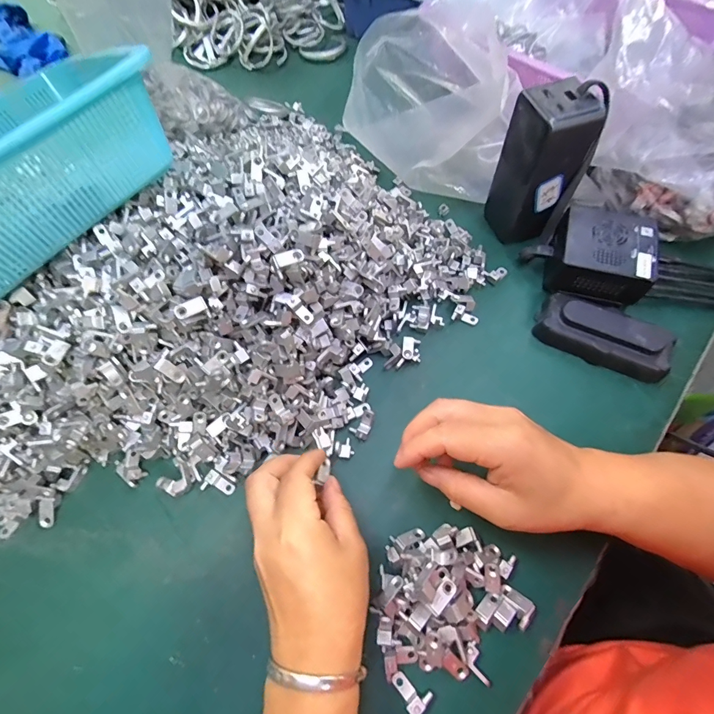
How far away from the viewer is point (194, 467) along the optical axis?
12.25 inches

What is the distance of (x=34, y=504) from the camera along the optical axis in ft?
0.98

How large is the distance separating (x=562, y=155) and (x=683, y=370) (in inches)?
8.17

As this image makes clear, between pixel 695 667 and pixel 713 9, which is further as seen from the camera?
pixel 713 9

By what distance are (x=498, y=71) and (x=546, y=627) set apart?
455mm

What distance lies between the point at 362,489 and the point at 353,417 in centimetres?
5.8

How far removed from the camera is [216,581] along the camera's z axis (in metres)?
0.28

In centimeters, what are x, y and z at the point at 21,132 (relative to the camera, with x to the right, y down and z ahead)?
(-21.3, -14.2, 24.3)

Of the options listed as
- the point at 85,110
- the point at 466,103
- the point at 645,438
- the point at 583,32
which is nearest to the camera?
the point at 85,110

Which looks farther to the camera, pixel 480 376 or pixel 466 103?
pixel 466 103

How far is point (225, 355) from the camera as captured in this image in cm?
29.5

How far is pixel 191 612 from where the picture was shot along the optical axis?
10.93 inches

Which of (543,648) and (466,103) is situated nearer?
(543,648)

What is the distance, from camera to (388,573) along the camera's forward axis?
27.3 cm

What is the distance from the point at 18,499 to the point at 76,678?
138 mm

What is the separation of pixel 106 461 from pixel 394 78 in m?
0.46

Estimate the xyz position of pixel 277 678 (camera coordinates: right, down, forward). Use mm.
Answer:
(-43, 173, 206)

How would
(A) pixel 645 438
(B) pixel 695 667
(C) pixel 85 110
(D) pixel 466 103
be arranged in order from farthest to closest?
(D) pixel 466 103, (A) pixel 645 438, (C) pixel 85 110, (B) pixel 695 667

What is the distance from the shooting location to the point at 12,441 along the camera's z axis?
29.2 cm

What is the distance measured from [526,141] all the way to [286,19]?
0.50 meters

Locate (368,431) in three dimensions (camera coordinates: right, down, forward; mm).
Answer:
(10, 62, 318)

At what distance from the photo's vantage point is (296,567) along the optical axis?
0.21 meters

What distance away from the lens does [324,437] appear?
307 mm
